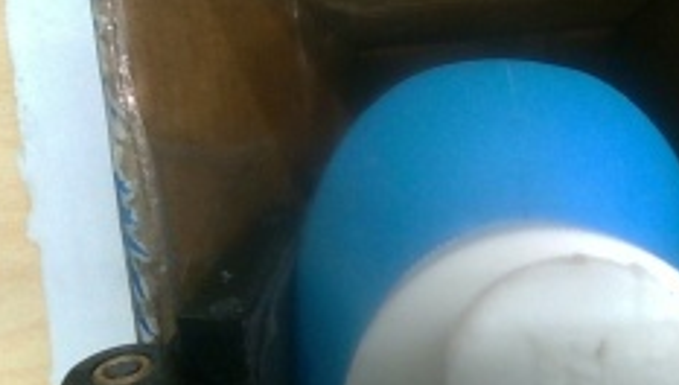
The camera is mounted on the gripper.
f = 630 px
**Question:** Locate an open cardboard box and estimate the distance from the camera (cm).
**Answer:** (202, 118), 10 centimeters

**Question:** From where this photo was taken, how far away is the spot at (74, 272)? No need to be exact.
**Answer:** 27 centimeters

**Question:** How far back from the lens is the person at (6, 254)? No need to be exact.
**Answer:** not in view

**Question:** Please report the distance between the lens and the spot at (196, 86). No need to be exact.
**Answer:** 10 centimeters

